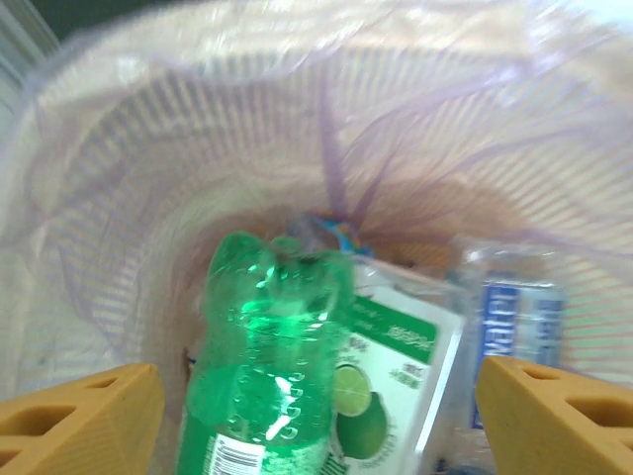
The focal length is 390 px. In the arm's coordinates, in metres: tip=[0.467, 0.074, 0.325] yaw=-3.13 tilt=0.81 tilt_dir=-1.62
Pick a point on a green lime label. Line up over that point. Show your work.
Green lime label: at (409, 335)
Spot straight below the gripper: (305, 375)
Gap right in the picture ≈ 0.048 m
Gap up in the picture ≈ 0.016 m
Picture right, in the arm's axes = (cos(yaw), sin(yaw)) = (cos(-3.13), sin(-3.13)) = (-1.000, -0.012)
Picture up, in the arm's axes = (-sin(yaw), cos(yaw)) = (0.012, -1.000)
Move = gap right · picture right + gap up · picture up = 0.048 · (-1.000, -0.012) + 0.016 · (0.012, -1.000) = (-0.048, -0.017) m
Target = tip + move = (0.467, 0.074) + (-0.048, -0.017) = (0.419, 0.057) m
Length of the move = √((-0.048)² + (-0.017)²) = 0.051 m
Lined up before moving (within 0.02 m)? 0.051 ≥ 0.02, so no
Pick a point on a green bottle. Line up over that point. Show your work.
Green bottle: at (278, 301)
Spot straight below the gripper: (305, 375)
Gap right in the picture ≈ -0.011 m
Gap up in the picture ≈ 0.027 m
Picture right, in the arm's axes = (cos(yaw), sin(yaw)) = (cos(-3.13), sin(-3.13)) = (-1.000, -0.012)
Picture up, in the arm's axes = (-sin(yaw), cos(yaw)) = (0.012, -1.000)
Move = gap right · picture right + gap up · picture up = -0.011 · (-1.000, -0.012) + 0.027 · (0.012, -1.000) = (0.011, -0.027) m
Target = tip + move = (0.467, 0.074) + (0.011, -0.027) = (0.478, 0.047) m
Length of the move = √(0.011² + (-0.027)²) = 0.029 m
Lined up before moving (within 0.02 m)? 0.029 ≥ 0.02, so no
